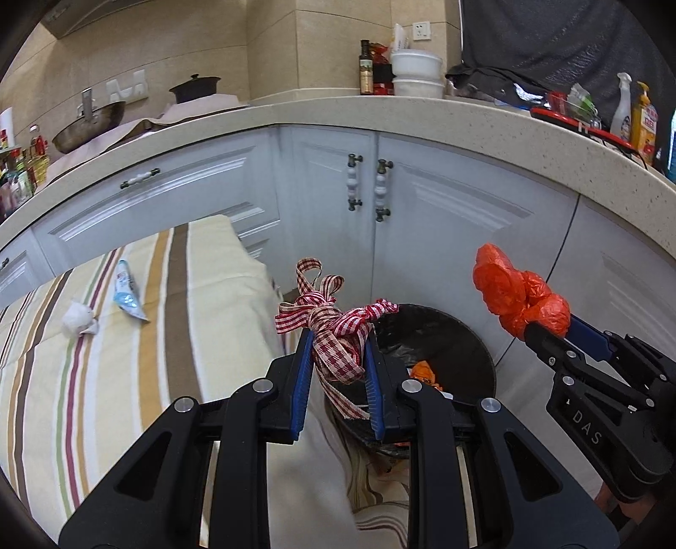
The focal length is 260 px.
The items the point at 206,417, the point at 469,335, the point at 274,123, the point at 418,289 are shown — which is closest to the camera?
the point at 206,417

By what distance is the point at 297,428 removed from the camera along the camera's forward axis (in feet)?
0.22

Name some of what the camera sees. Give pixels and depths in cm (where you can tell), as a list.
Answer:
- white tissue ball (78,321)
- black bin (473,351): 39.0 cm
- blue-white tube (129,292): 21.7 cm
- striped tablecloth (106,359)
- red-and-white checked ribbon (334,321): 12.8 cm
- speckled counter (338,110): 42.3 cm

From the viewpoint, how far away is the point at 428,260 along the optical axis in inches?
17.54

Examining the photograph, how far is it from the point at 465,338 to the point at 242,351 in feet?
1.23

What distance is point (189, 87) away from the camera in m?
0.61

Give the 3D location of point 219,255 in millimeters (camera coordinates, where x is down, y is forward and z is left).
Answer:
(-22, 310, 154)

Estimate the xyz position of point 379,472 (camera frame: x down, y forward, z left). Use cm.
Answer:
(52.5, 53.3, -10.5)

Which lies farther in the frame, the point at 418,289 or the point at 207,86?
the point at 207,86

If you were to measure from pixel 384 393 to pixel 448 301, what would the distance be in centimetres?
40.9

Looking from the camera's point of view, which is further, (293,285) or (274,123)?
(293,285)

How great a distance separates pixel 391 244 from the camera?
1.674ft

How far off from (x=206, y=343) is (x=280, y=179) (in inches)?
26.29

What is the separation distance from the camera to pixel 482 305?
380mm

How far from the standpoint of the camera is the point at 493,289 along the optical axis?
0.526ft

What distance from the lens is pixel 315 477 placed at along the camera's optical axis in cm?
11.8

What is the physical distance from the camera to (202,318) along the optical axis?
0.22 m

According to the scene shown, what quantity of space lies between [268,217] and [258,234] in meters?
0.07
